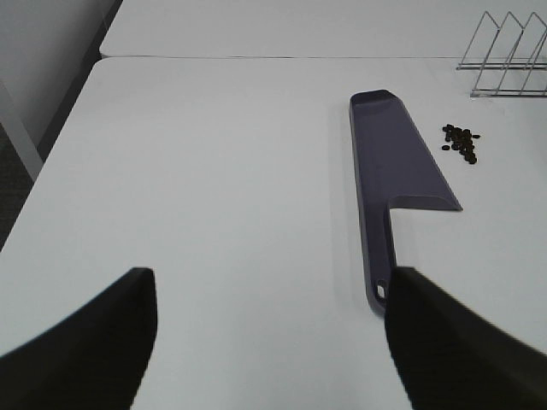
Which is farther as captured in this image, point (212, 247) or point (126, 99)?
point (126, 99)

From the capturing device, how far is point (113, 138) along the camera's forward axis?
0.51 m

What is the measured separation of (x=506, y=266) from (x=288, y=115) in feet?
0.97

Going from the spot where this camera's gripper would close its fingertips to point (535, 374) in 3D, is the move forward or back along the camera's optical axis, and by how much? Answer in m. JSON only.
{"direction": "back", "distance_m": 0.051}

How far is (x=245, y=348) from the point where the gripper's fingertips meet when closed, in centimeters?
24.4

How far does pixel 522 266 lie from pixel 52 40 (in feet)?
2.17

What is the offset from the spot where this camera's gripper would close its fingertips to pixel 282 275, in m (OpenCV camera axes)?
(0.010, 0.050, 0.267)

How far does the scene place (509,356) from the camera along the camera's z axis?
0.08 metres

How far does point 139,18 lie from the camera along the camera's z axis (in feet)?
2.33

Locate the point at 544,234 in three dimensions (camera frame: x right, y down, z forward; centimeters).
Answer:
(26.6, 4.7, 41.6)

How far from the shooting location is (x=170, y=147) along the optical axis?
50.3 cm

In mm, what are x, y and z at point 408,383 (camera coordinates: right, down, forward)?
(34, 50, 107)

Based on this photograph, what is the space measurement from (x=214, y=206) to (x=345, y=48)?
1.157 ft

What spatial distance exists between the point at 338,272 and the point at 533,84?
16.06 inches

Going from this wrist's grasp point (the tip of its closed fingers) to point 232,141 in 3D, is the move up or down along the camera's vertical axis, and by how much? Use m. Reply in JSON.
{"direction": "up", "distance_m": 0.086}

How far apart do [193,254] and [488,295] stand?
268mm

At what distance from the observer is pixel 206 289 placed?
378 millimetres

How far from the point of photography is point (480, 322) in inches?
3.51

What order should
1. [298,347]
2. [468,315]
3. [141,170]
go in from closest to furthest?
[468,315]
[298,347]
[141,170]

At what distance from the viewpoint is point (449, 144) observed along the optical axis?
0.50 meters

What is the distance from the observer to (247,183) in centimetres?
46.4

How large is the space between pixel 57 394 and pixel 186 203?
383 millimetres

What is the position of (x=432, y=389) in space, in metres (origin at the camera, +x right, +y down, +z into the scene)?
(0.035, 0.045, 0.094)

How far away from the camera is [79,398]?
0.07 m

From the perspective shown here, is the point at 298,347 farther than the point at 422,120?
No

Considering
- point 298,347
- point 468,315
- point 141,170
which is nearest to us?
point 468,315
